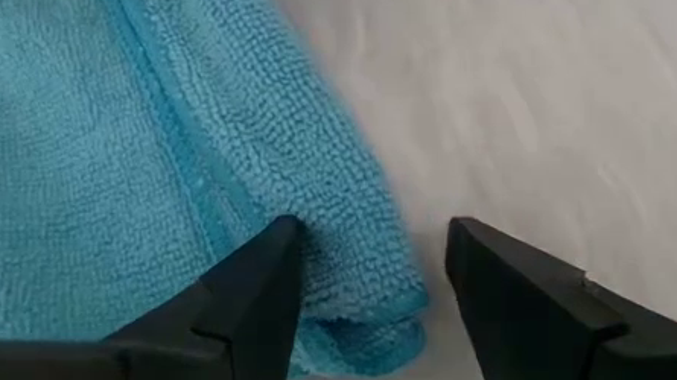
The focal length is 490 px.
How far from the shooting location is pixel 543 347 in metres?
0.071

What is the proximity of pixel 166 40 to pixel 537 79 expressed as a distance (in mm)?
91

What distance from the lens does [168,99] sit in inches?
4.91

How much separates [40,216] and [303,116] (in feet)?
0.237

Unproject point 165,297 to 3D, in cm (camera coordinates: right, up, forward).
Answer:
(-4.0, -2.5, 11.5)

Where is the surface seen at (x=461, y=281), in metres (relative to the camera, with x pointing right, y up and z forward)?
(0.025, -0.018, 0.099)

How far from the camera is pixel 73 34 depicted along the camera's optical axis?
0.436ft

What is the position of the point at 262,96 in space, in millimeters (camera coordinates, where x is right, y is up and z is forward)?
(-18, 22, 114)

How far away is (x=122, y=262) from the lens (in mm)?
119

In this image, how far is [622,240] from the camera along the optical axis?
10.0 cm

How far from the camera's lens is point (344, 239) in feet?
0.346

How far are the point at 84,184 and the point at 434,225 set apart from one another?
0.088m

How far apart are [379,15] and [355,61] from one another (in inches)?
0.51

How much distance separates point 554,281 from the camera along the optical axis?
75mm

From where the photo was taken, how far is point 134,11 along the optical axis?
0.130 meters

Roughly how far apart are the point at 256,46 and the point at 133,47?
1.55 inches

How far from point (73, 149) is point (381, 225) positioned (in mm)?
83

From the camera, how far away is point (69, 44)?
13.2cm
